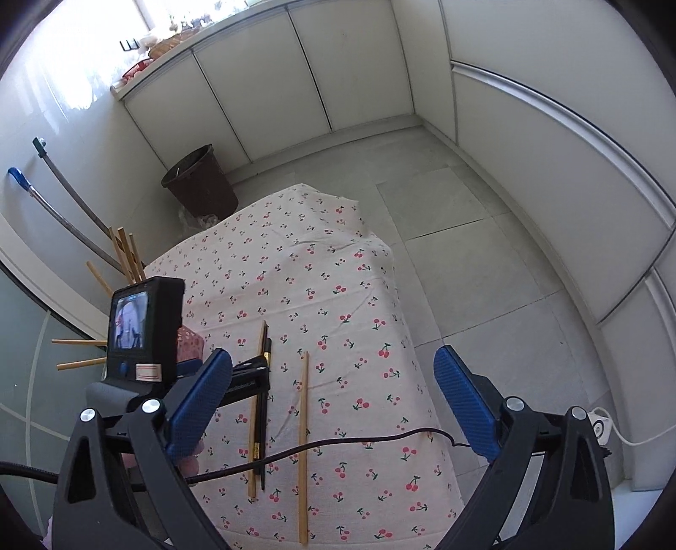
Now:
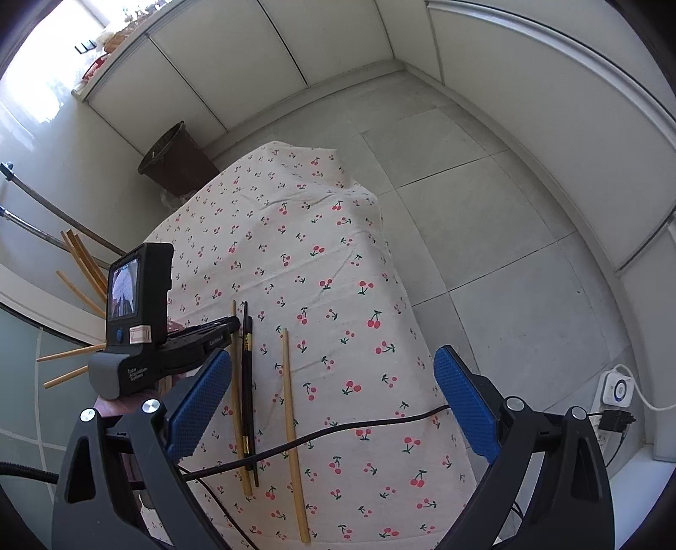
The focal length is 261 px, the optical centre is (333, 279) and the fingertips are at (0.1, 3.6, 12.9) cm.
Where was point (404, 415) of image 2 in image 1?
[404, 428]
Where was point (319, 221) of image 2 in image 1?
[342, 264]
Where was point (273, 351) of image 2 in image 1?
[293, 369]
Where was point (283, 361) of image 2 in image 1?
[302, 378]
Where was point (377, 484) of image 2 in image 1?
[377, 488]
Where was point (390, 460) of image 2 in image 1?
[389, 466]
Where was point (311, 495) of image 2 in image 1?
[314, 498]
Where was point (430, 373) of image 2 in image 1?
[426, 398]
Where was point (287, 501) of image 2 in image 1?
[290, 503]
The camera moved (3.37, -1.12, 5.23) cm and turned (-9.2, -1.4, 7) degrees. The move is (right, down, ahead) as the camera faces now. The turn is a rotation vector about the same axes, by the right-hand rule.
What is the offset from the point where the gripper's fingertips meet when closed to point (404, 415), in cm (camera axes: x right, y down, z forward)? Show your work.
Match in image 1: (404, 428)
Lens distortion: too large to triangulate
Depth by eye ≈ 19.4 cm
Right of the camera ≈ 6.1 cm
Down from the camera ≈ 11.5 cm
From the fingertips = (right, down, depth) − fingertips = (6.1, 11.5, 19.4) − (0.1, 3.6, 12.9) = (6.0, 7.9, 6.5) cm
If I closed now, would that point be between the fingertips? no
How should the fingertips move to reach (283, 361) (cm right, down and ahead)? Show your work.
Match in image 1: (302, 378)
Lens distortion: small
Corrected for the turn = (302, 378) rotated by (9.2, 1.4, -7) degrees = (319, 335)
Disparity in x = 319 − 283 = 36 px
Pixels from centre = 319 − 333 = -14 px
Depth = (focal length × move right − pixels from centre × move ahead) ÷ disparity = (261 × 3.37 − (-14) × 5.23) ÷ 36 = (879.57 − (-73.22)) ÷ 36 = 952.79 ÷ 36 = 26.5 cm
Right of the camera ≈ -5.3 cm
Down from the camera ≈ 8.7 cm
From the fingertips = (right, down, depth) − fingertips = (-5.3, 8.7, 26.5) − (0.1, 3.6, 12.9) = (-5.4, 5.1, 13.6) cm
If I closed now, would that point be between the fingertips? no
